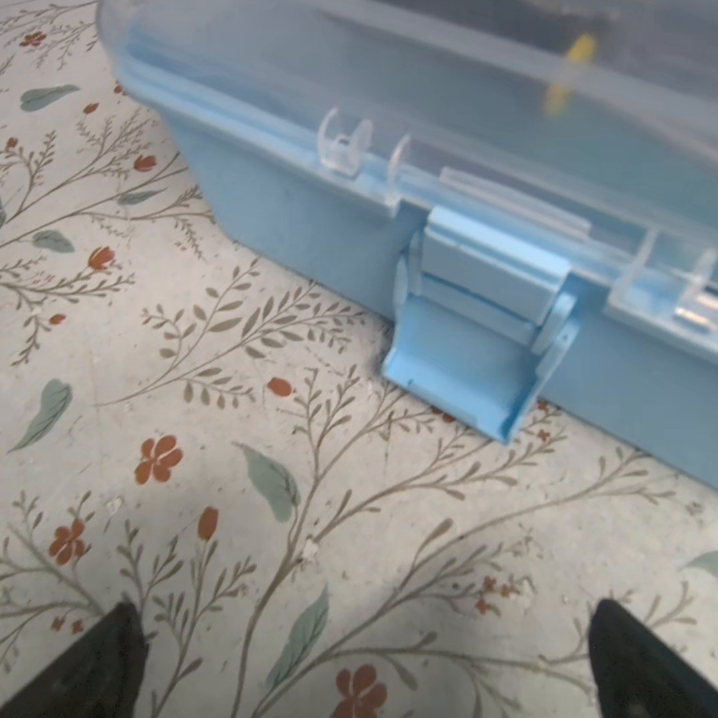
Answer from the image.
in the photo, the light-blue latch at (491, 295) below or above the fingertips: above
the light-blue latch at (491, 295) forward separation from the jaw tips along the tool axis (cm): 4.3
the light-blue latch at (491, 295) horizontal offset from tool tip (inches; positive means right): 1.2
